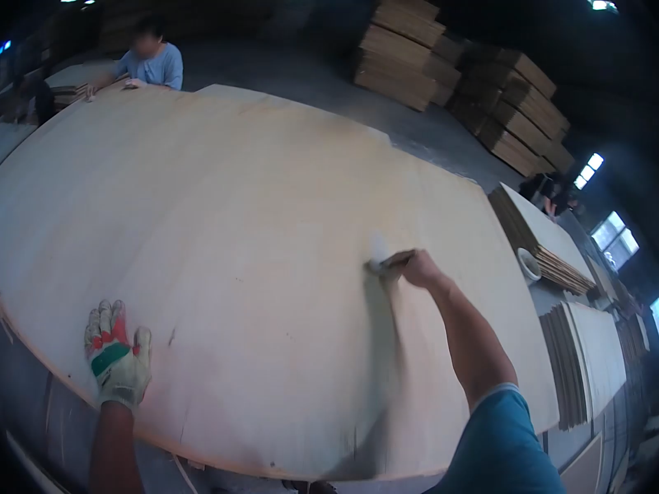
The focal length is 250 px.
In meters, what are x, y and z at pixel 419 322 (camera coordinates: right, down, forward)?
(0.207, 0.176, 0.543)

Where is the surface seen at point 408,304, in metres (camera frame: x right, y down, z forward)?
(0.186, 0.138, 0.570)

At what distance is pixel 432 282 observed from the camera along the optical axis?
46.8cm

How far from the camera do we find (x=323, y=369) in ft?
1.366

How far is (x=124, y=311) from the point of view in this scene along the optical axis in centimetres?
33.1

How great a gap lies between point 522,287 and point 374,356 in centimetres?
78.7

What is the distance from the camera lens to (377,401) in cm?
40.3

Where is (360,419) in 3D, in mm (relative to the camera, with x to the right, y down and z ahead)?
(53, 306, 370)

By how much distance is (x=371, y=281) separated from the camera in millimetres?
591

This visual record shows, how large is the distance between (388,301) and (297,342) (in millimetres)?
238

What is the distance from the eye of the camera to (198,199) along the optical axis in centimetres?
52.1

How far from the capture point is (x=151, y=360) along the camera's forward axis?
0.315m

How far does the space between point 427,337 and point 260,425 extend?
399 mm

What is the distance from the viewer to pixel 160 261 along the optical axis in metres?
0.426

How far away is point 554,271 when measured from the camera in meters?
2.122
